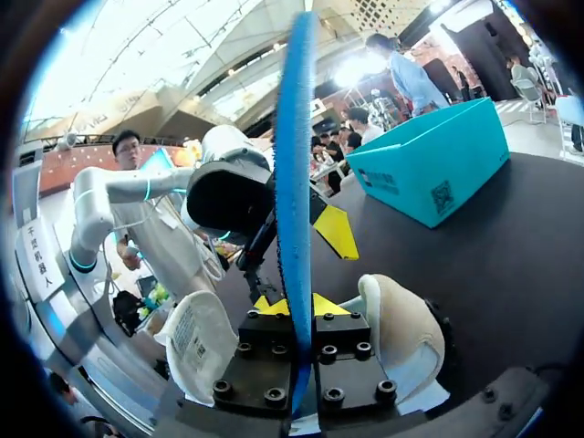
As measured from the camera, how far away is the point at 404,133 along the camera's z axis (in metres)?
0.534

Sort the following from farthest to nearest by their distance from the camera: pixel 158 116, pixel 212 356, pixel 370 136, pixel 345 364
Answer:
pixel 158 116
pixel 370 136
pixel 212 356
pixel 345 364

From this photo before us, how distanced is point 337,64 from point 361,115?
5.428 m

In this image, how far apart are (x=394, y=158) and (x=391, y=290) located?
23.4cm

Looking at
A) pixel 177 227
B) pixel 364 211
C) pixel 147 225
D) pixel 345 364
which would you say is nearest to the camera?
pixel 345 364

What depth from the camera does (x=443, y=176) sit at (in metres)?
0.230

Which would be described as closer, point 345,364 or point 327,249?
point 345,364

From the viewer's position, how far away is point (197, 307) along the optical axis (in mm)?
109

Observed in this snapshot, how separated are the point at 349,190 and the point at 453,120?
0.571 m

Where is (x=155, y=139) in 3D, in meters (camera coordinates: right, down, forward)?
(-4.605, -2.625, 4.126)

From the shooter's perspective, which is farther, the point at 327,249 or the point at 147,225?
the point at 147,225

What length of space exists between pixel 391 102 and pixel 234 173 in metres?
5.125

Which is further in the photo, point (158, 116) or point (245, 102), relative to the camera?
point (245, 102)

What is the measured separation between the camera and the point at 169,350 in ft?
0.237

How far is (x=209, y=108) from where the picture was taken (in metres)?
5.002

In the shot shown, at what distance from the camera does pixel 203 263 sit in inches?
35.53

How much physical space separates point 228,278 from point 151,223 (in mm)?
527

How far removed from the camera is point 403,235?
0.297 m

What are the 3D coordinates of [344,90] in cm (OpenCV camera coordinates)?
(136.5, -467.4, 544.0)

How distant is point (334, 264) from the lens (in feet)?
1.182

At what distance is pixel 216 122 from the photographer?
18.106 ft

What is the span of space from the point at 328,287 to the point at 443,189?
0.813 ft

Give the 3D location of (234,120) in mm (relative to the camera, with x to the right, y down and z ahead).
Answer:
(-2631, -3873, 6094)
